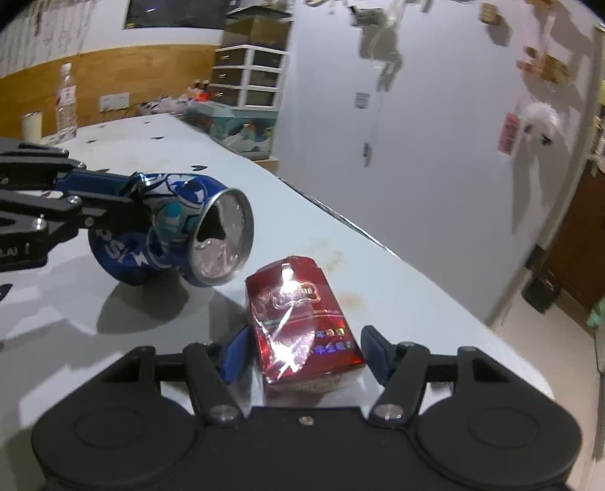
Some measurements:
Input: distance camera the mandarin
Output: not in frame
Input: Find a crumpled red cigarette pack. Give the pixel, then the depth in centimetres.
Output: (303, 325), 12.9 cm
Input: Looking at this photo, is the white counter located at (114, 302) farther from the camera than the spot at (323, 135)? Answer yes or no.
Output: no
